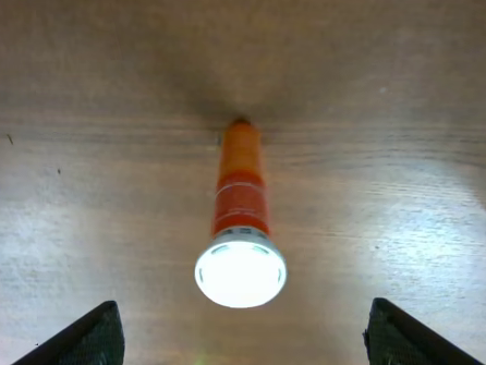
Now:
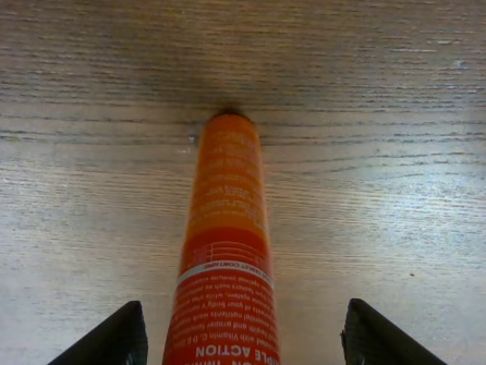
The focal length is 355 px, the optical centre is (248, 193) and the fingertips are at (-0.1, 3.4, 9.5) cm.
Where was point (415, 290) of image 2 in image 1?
[382, 262]
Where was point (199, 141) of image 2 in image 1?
[222, 140]
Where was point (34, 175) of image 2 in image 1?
[107, 167]
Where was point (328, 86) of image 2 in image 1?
[304, 105]
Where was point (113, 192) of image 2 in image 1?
[160, 179]
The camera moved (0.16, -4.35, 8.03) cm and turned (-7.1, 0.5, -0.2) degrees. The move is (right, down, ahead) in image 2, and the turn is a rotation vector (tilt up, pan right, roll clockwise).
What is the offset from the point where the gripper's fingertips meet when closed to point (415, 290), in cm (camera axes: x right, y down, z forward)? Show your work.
Match in image 1: (382, 262)
Lens distortion: small
Corrected for the turn = (382, 262) rotated by (7.1, -0.5, 0.2) degrees = (376, 217)
Shift in y = 217 - 290 = -73 px
Pixels from centre = 217 - 193 = 24 px
Depth = (focal length * move down - pixels from centre * move ahead) / shift = (355 * (-4.35) - 24 * 8.03) / (-73) = (-1544.25 - 192.72) / (-73) = -1736.97 / (-73) = 23.8 cm
Right of the camera ~ 11.3 cm
Down from the camera ~ 6.5 cm
From the fingertips = (right, down, depth) - fingertips = (11.3, 6.5, 23.8) - (-0.1, 3.4, 9.5) = (11.4, 3.1, 14.3) cm
Would closing now pinch that exact spot? no
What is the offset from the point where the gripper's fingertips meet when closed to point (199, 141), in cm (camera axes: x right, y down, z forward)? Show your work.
Match in image 1: (222, 140)
Lens distortion: small
Corrected for the turn = (222, 140) rotated by (7.1, -0.5, 0.2) degrees = (218, 94)
Shift in y = 94 - 141 = -47 px
Pixels from centre = 94 - 193 = -99 px
Depth = (focal length * move down - pixels from centre * move ahead) / shift = (355 * (-4.35) - (-99) * 8.03) / (-47) = (-1544.25 - (-794.97)) / (-47) = -749.28 / (-47) = 15.9 cm
Right of the camera = (x - centre x) * depth / focal length = (199 - 248) * 15.9 / 355 = -2.2 cm
Down from the camera = (y - centre y) * depth / focal length = (141 - 193) * 15.9 / 355 = -2.3 cm
From the fingertips = (right, down, depth) - fingertips = (-2.2, -2.3, 15.9) - (-0.1, 3.4, 9.5) = (-2.1, -5.7, 6.4) cm
Would closing now pinch that exact spot? no
